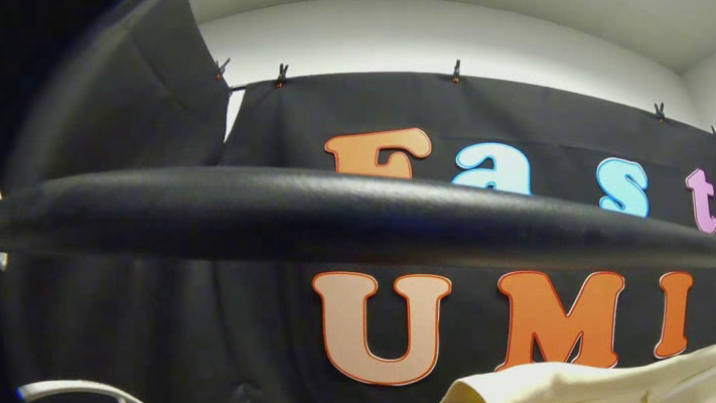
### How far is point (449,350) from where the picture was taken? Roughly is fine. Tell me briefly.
I'd estimate 717mm.

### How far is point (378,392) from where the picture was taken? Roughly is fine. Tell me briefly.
I'd estimate 733mm.

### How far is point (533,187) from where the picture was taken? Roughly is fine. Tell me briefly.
I'd estimate 832mm.

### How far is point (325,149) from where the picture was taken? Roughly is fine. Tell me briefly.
I'd estimate 978mm.

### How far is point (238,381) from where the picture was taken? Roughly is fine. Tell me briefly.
I'd estimate 723mm.

